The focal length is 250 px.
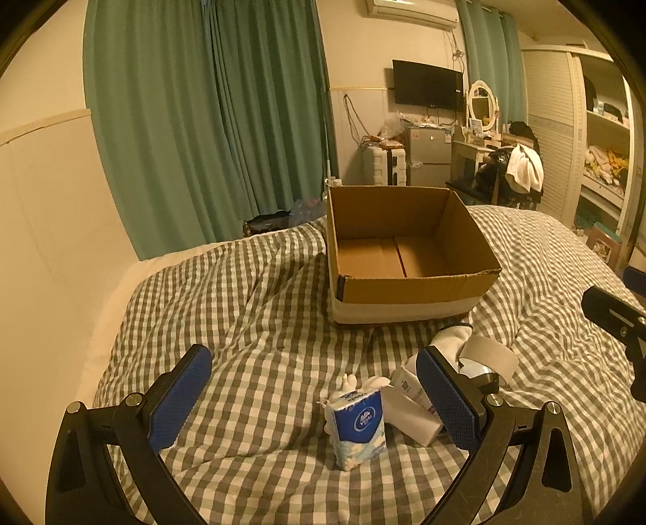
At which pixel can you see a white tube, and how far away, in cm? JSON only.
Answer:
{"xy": [410, 394], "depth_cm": 22.1}

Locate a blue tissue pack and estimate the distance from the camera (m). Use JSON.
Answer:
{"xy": [357, 428], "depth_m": 0.177}

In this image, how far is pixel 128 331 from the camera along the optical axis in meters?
0.361

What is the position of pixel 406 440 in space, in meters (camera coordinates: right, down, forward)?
(0.090, 0.160, 0.191)

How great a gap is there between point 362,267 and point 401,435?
9.88 inches

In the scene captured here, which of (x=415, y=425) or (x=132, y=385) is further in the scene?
(x=132, y=385)

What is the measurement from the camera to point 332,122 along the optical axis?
1.751 m

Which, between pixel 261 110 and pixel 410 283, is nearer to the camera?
pixel 410 283

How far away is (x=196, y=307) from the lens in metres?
0.363

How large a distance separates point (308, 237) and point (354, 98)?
6.016ft

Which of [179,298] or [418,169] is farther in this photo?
[418,169]

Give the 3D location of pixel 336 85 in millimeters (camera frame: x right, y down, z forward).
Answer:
(185, -1558, 1593)

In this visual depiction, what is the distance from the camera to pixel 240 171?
1.886 meters

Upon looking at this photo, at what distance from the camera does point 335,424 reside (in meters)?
0.178

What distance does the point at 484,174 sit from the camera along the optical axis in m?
1.243

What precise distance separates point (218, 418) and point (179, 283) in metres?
0.335

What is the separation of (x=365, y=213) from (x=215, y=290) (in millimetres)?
278

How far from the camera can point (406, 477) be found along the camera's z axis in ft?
0.452

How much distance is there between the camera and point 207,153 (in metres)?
1.276

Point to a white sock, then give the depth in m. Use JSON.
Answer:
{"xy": [450, 337], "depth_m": 0.280}
